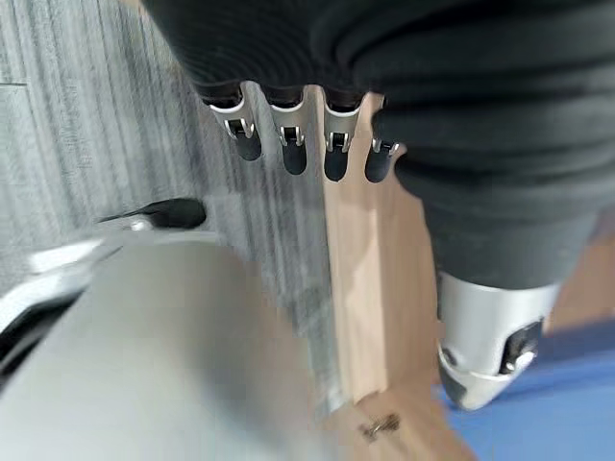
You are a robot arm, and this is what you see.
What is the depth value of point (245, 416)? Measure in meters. ~0.100 meters.
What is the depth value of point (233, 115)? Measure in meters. ~0.140 meters.
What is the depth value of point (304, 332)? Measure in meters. ~0.748 meters.
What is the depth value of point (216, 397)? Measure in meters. ~0.100 meters.
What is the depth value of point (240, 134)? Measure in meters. ~0.152 meters.
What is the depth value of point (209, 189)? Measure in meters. ~0.593 meters.
